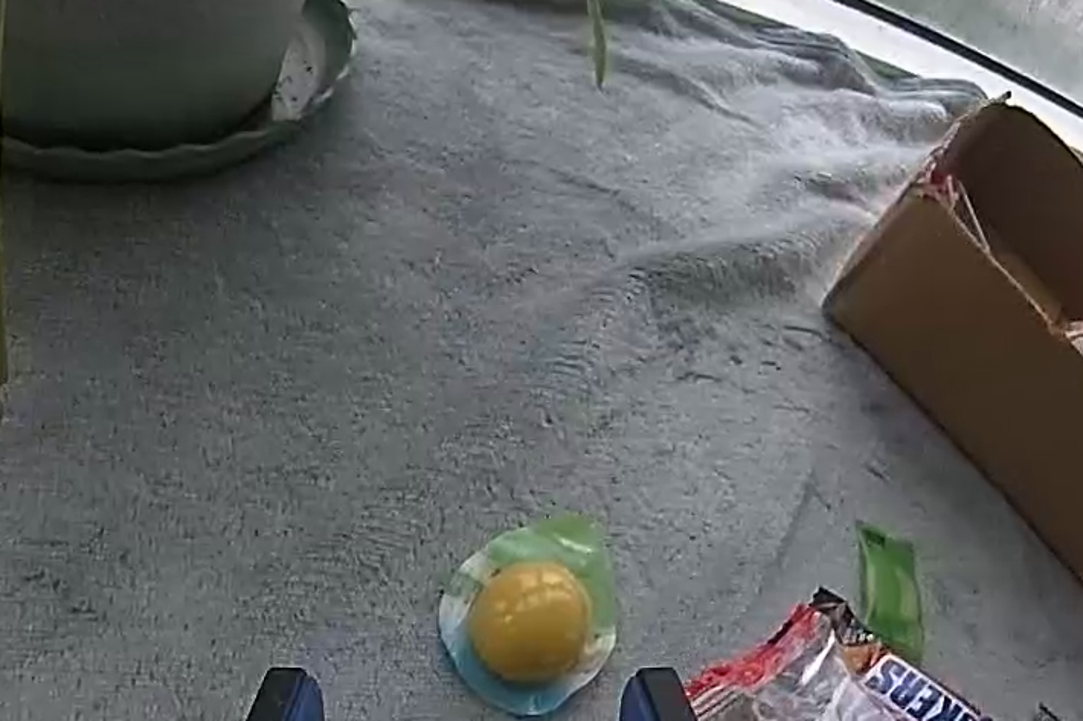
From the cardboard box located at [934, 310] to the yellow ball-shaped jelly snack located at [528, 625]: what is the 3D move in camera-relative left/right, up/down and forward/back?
5.5 in to the left, 3.3 in down, 3.2 in back
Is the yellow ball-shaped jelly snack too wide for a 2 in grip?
No
